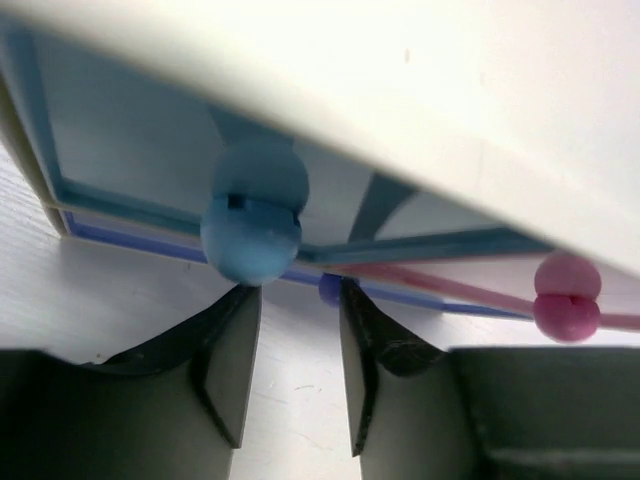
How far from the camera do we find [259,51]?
4.1 cm

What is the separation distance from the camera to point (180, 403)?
0.208ft

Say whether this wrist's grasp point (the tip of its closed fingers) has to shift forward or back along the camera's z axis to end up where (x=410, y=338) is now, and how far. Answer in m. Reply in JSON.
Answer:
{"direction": "back", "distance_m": 0.061}

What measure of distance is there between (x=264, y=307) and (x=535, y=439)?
0.182m

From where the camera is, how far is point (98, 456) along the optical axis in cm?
4.6

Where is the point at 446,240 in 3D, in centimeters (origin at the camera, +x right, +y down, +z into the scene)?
(2.9, -0.1, 8.5)

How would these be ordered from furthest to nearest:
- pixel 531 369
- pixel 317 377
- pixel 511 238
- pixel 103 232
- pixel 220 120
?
pixel 317 377 → pixel 103 232 → pixel 511 238 → pixel 220 120 → pixel 531 369

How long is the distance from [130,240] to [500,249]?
0.486 ft

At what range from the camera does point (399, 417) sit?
0.053m

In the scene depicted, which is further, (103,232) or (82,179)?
(103,232)

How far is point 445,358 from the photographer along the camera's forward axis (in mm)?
39

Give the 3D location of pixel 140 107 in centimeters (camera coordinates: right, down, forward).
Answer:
(-2.4, -1.9, 5.4)

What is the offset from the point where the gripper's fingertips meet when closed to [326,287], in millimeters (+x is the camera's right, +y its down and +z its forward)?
(12, 3, 29)

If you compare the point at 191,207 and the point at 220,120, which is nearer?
the point at 220,120

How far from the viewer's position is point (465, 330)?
0.282 metres

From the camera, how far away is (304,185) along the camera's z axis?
69 mm

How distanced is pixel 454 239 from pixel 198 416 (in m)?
0.062

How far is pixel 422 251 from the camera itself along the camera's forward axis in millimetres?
90

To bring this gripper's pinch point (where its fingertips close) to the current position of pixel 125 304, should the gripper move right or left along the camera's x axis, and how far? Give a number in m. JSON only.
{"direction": "left", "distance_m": 0.077}

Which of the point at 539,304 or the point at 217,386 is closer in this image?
the point at 217,386

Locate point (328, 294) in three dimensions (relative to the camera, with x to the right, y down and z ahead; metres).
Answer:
(0.007, 0.023, 0.179)

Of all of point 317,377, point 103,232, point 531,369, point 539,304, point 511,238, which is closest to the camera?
point 531,369

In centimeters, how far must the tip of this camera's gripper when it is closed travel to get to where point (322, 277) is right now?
3.5

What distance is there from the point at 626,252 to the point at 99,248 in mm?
178

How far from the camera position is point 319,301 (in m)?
0.222

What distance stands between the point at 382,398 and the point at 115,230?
14.3 cm

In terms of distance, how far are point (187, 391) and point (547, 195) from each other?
0.219ft
